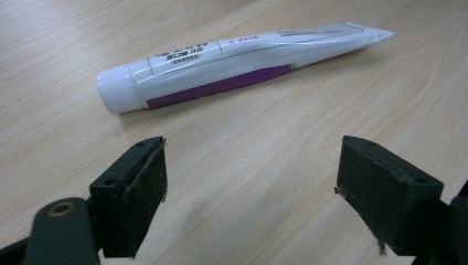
How long do you think the toothpaste tube at (232, 66) is?
18.9 centimetres
Determine whether the toothpaste tube at (232, 66) is wider than 2 centimetres.
Yes
How far does the toothpaste tube at (232, 66) lie from the point of view of this shot?
15.3 centimetres
